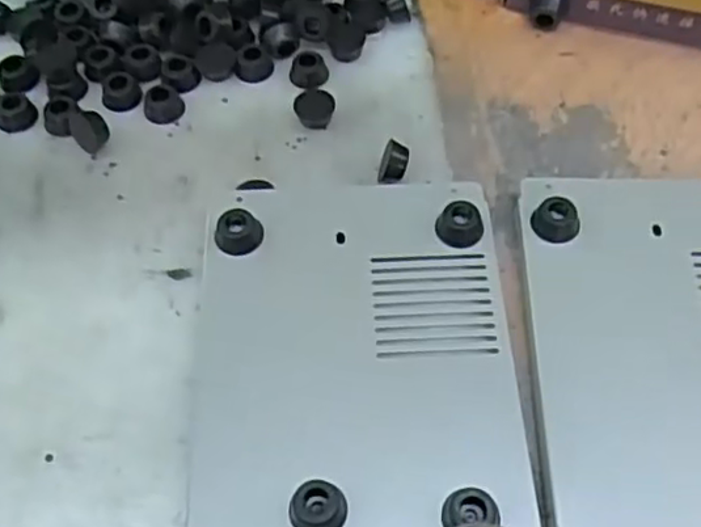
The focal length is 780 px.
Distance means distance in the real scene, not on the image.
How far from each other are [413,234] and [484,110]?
0.111 meters

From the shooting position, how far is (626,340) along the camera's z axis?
1.274 ft

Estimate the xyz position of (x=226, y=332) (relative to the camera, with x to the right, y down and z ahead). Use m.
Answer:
(-0.064, 0.035, 0.400)

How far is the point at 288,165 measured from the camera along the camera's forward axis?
46.1 cm

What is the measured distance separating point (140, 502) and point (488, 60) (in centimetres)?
34.0

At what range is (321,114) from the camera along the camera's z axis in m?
0.479

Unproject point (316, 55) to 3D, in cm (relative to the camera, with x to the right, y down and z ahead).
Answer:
(-2.2, -13.1, 49.9)

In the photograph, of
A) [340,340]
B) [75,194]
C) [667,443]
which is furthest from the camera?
[75,194]

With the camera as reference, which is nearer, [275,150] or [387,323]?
[387,323]

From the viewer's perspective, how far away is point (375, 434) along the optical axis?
365 mm

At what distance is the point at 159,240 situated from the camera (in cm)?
44.3

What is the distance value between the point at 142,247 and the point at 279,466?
0.156 m

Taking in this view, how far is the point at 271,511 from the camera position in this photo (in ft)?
1.135

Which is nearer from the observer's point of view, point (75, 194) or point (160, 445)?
point (160, 445)

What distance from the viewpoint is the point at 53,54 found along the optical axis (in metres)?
0.487

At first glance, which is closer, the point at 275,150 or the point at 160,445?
the point at 160,445

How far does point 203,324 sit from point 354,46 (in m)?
0.213

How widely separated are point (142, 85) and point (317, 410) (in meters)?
0.246

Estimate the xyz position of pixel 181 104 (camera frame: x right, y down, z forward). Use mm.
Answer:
(-105, -99, 492)

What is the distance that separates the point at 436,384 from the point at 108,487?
0.538ft

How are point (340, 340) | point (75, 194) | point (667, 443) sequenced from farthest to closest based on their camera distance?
point (75, 194), point (340, 340), point (667, 443)

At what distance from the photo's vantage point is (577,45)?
51.7 centimetres

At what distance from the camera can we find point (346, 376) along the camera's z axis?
1.247 ft
